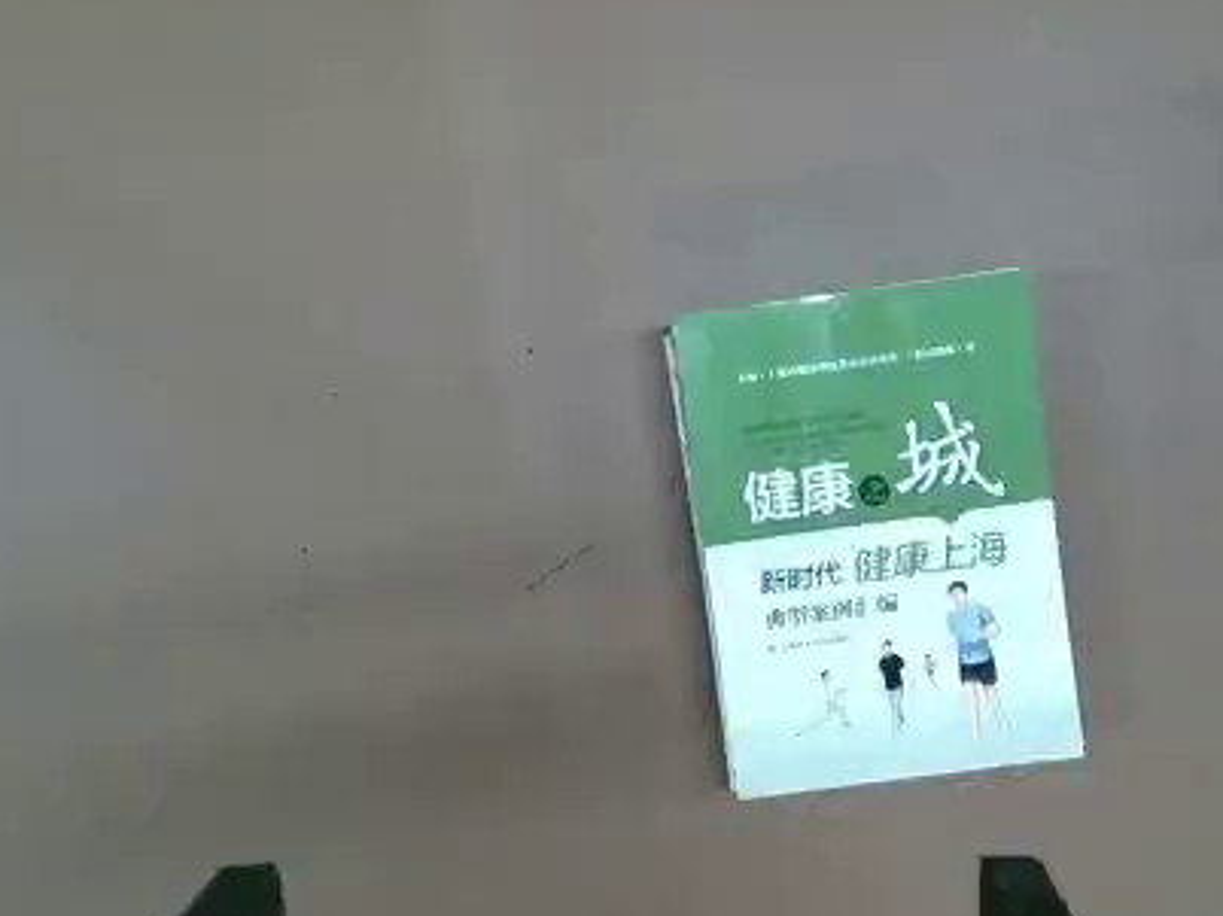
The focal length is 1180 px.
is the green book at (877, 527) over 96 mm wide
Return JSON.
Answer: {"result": true}
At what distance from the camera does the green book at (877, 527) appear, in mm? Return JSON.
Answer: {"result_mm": 574}
